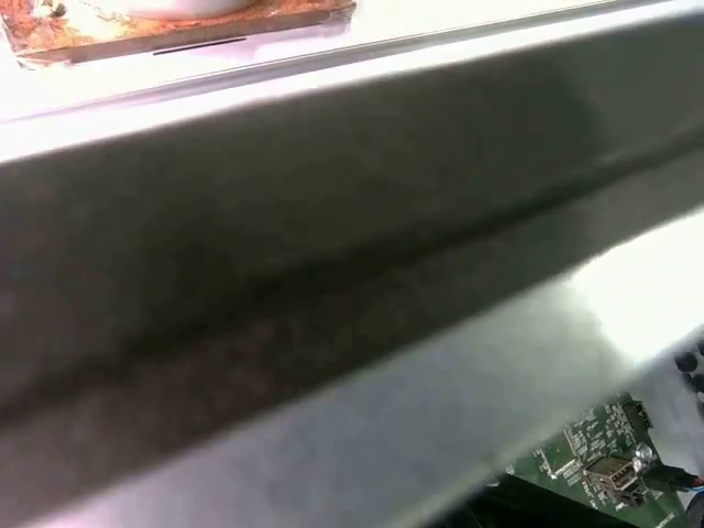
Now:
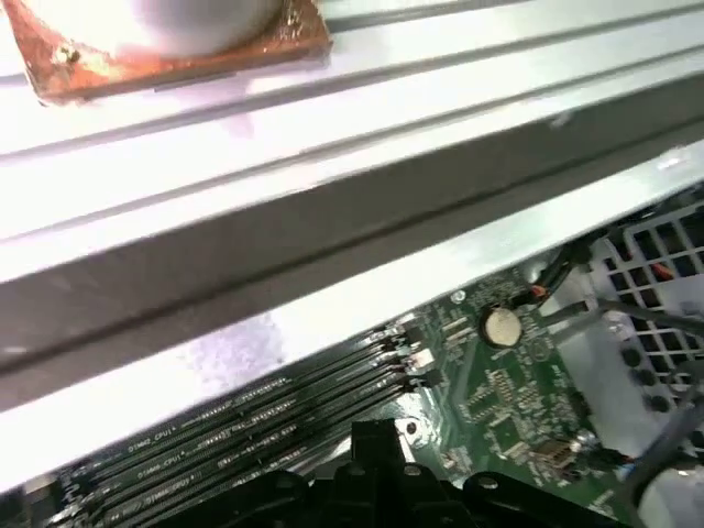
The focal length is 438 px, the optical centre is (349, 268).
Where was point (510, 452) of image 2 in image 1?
[562, 471]
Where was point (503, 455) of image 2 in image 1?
[553, 475]
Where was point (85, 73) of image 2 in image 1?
[71, 29]
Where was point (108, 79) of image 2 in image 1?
[98, 37]
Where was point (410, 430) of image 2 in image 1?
hidden
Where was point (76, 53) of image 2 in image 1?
[61, 6]
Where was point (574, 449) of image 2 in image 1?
[636, 468]
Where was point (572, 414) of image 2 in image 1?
[627, 426]
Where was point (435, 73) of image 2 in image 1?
[466, 43]
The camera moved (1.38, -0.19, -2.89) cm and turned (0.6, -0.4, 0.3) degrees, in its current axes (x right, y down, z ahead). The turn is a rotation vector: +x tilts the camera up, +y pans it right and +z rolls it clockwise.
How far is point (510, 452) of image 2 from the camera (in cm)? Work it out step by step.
Same point in image 1: (562, 471)
Lens distortion: small
With the camera's turn undone = (562, 471) rotated by (-0.6, 0.4, -0.3) degrees = (568, 476)
Disparity in x = 568 − 510 = 58 px
Pixels from centre = 568 − 349 = 219 px
Depth = (focal length × move right − pixels from centre × move ahead) / disparity = (438 × 1.38 − 219 × (-2.89)) / 58 = (604.44 − (-632.91)) / 58 = 1237.35 / 58 = 21.3 cm
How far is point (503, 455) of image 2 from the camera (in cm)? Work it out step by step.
Same point in image 1: (553, 475)
Lens distortion: small
With the camera's turn undone = (553, 475) rotated by (-0.6, 0.4, -0.3) degrees = (559, 480)
Disparity in x = 559 − 503 = 56 px
Pixels from centre = 559 − 349 = 210 px
Depth = (focal length × move right − pixels from centre × move ahead) / disparity = (438 × 1.38 − 210 × (-2.89)) / 56 = (604.44 − (-606.9)) / 56 = 1211.34 / 56 = 21.6 cm
